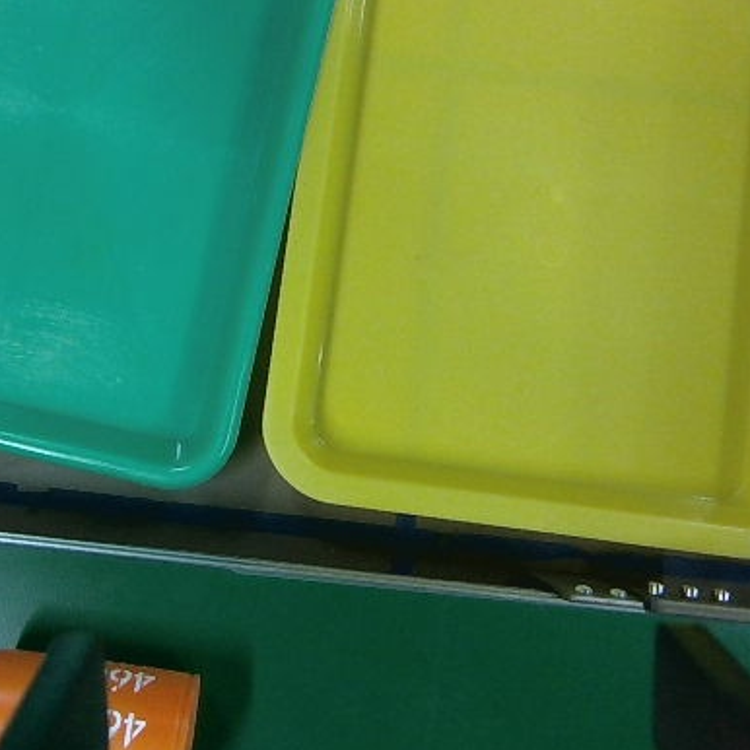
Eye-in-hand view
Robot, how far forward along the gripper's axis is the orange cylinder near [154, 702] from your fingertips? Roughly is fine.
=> Estimated 7 inches.
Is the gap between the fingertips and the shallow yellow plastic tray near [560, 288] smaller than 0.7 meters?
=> Yep.
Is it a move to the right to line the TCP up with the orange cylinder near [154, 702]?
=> Nope.
